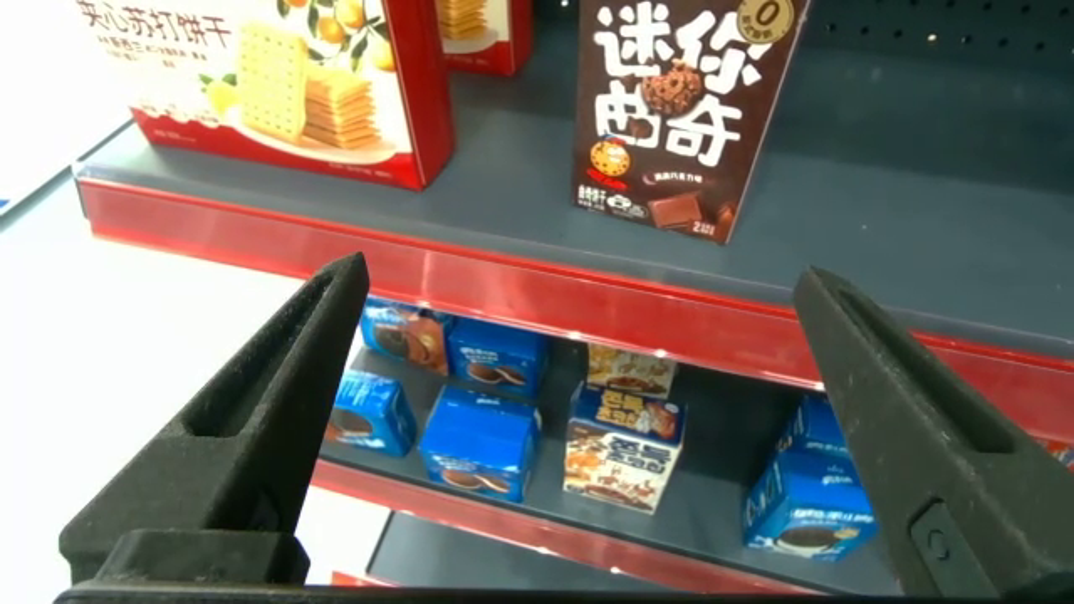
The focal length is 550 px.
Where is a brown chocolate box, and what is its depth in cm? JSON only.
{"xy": [683, 59], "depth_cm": 22.5}
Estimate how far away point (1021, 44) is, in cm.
41.5
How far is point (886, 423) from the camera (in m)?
0.091
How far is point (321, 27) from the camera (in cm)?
25.7
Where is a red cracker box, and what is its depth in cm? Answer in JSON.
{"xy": [286, 83], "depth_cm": 28.1}
